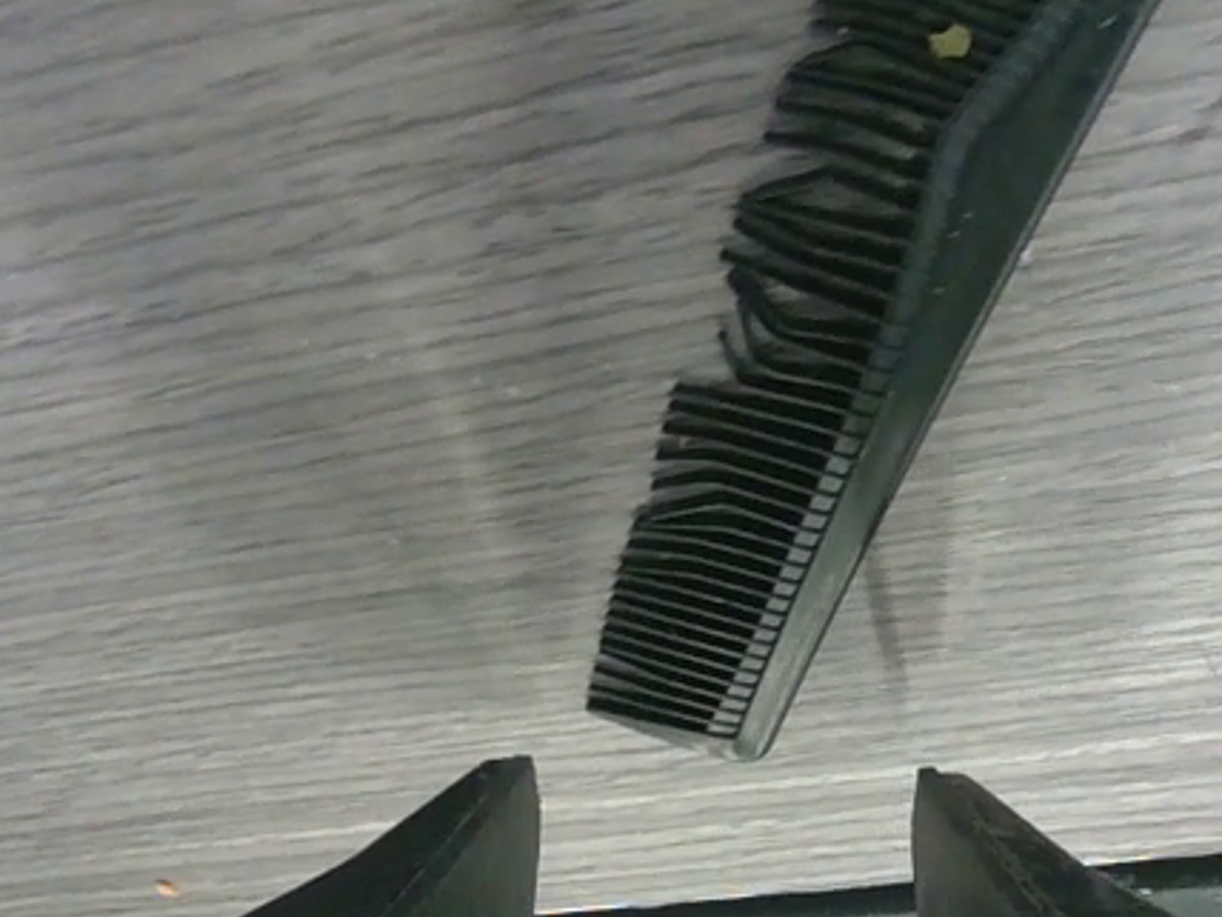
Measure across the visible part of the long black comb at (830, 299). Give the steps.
Actual size ~ 2.4 cm
Edges: (729, 246), (957, 365)
Apparent size = sqrt((957 - 729)**2 + (365 - 246)**2) = 257 px
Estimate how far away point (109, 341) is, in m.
0.120
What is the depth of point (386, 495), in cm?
13.4
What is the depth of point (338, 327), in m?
0.118
